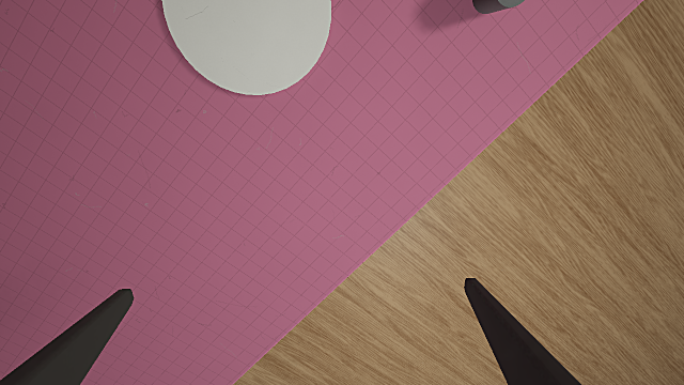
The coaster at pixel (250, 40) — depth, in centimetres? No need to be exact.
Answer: 20 cm.
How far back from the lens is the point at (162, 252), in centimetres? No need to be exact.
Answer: 26 cm.
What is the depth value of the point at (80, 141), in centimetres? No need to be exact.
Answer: 23 cm.
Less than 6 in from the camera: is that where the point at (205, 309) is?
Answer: Nope.
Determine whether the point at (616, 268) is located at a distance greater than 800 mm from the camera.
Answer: Yep.
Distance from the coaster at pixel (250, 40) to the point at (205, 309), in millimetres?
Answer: 215 mm.
